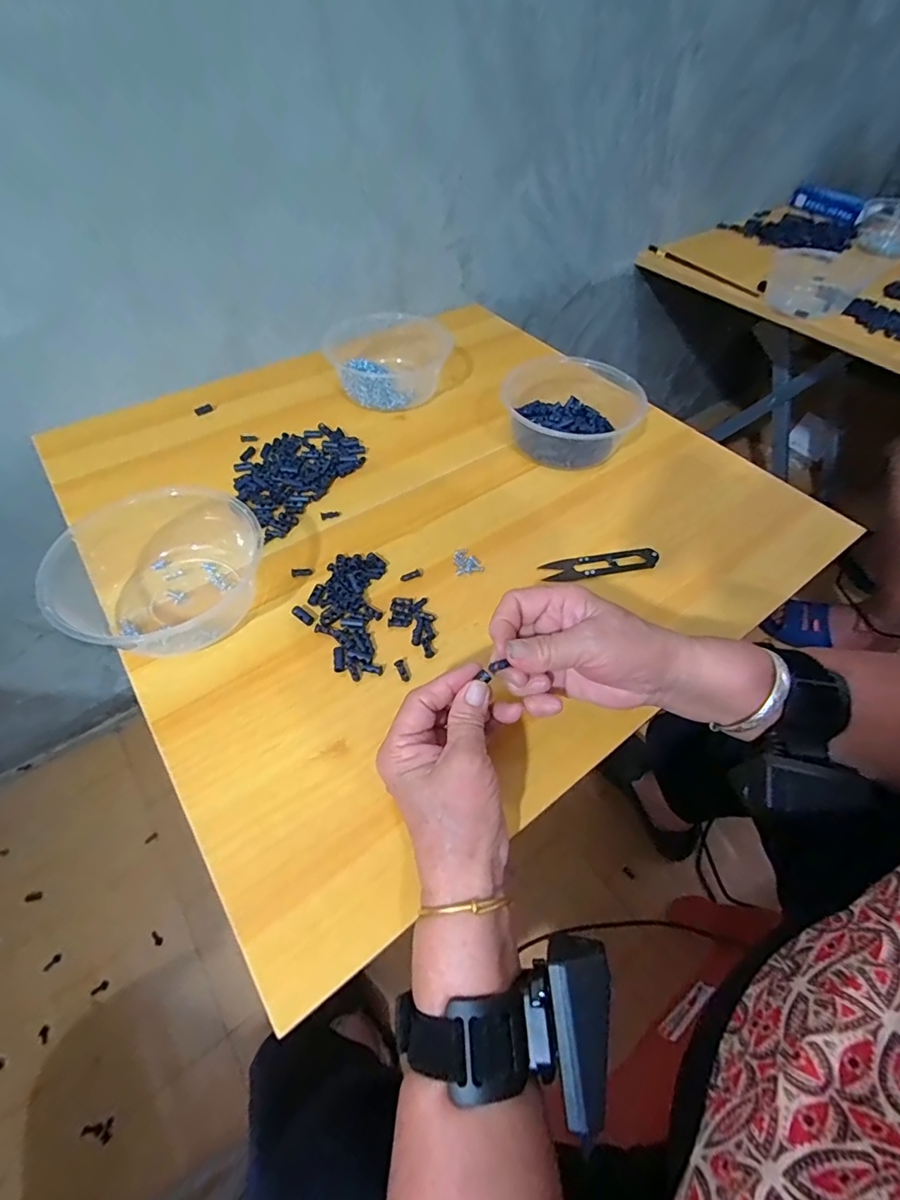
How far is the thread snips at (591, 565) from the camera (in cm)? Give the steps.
Opposite edges: (538, 570), (658, 552)
Actual span: about 10.4 cm
Span in pixels = sqrt((658 - 538)^2 + (570 - 552)^2) = 121 px
Focal length: about 490 px
Depth = focal length * actual span / span in pixels = 490 * 10.4 / 121 = 42.1 cm
